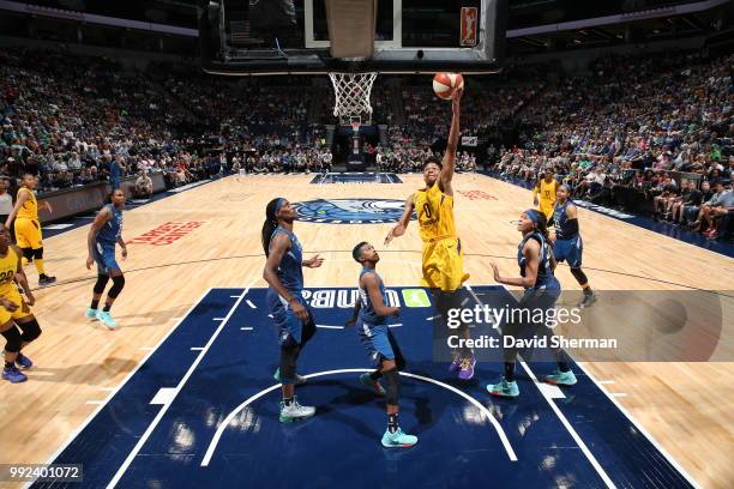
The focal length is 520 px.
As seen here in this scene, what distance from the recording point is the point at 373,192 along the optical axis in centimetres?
2122

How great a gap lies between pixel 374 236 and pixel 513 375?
761 cm

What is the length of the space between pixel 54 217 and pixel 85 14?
23.6m

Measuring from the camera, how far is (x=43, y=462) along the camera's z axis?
4.15 m

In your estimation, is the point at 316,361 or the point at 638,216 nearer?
the point at 316,361

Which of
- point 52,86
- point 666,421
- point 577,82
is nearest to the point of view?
point 666,421

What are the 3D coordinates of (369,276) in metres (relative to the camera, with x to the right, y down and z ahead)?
(0.02, 0.26, 4.29)

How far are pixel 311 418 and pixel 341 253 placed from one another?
6.48 meters

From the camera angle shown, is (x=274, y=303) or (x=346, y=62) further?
(x=346, y=62)

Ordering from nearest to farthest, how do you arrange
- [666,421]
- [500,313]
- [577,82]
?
[666,421] → [500,313] → [577,82]

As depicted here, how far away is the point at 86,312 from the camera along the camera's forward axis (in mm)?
7434

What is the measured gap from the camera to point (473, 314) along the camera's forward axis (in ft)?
24.6

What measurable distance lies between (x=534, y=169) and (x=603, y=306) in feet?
61.6

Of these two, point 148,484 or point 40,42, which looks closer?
point 148,484

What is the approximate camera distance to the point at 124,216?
15.8 m

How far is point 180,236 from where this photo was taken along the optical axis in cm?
1302

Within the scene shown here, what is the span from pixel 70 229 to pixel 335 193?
32.0 ft

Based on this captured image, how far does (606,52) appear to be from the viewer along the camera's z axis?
36625 millimetres

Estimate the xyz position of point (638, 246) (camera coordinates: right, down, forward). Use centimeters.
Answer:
(609, 4, 1177)

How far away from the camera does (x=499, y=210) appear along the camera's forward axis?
17031mm

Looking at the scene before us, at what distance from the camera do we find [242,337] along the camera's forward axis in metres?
6.62

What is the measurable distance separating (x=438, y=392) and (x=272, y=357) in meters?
2.00

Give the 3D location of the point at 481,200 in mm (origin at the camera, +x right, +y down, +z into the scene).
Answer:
(4199, -1605, 19234)
